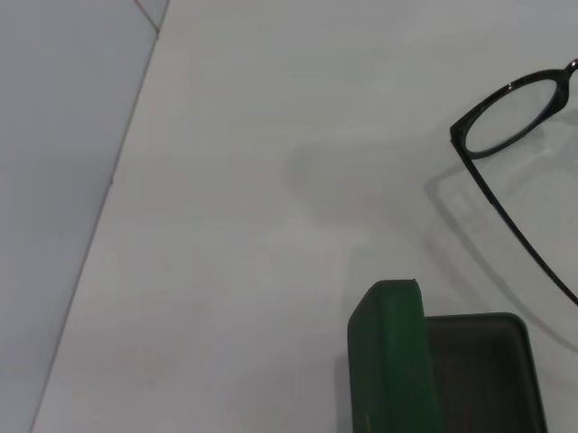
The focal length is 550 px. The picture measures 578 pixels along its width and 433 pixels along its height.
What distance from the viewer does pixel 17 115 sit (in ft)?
1.056

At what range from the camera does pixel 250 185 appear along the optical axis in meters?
0.364

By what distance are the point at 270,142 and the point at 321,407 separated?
0.572ft

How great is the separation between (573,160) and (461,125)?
0.069 metres

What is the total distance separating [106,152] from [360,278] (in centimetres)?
20.7

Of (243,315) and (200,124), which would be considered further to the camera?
(200,124)

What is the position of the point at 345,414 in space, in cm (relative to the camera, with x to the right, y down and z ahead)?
(3.2, 10.1, 28.6)

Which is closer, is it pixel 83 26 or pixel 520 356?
pixel 520 356

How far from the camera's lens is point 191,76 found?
42.2cm

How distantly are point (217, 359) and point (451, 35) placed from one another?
0.254 meters

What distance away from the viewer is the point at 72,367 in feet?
1.159

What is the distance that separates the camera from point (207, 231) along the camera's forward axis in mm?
361

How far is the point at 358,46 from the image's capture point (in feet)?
1.255

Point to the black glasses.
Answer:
(516,117)

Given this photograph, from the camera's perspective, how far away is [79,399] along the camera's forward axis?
34.2cm

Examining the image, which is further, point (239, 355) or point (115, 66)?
point (115, 66)

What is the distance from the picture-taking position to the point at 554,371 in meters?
0.264

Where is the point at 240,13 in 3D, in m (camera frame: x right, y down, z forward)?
(-0.033, -0.160, 0.432)
